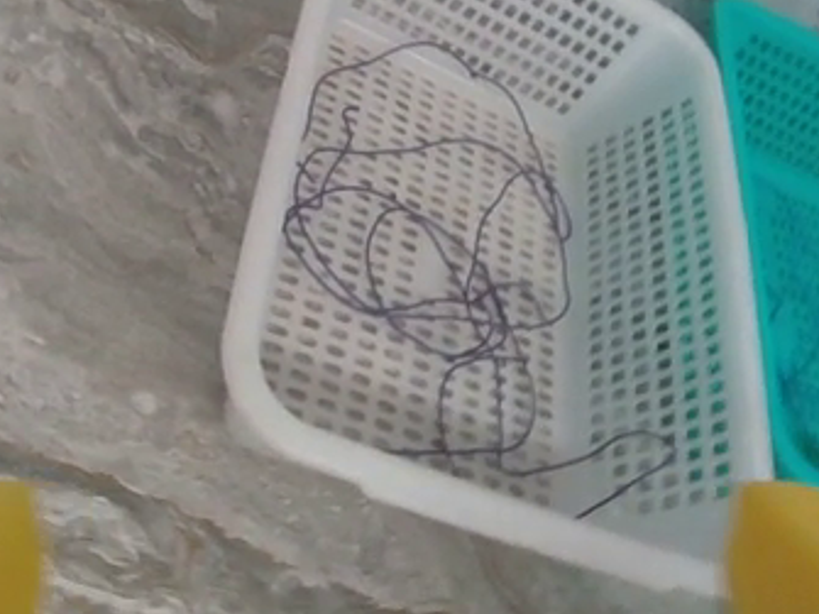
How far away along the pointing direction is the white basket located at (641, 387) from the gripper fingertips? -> The white basket located at (641, 387): 33.5 centimeters.
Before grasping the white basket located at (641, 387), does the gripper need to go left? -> no
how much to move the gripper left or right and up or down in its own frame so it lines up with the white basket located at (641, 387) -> Go 13.7 centimeters right and 24.3 centimeters down.
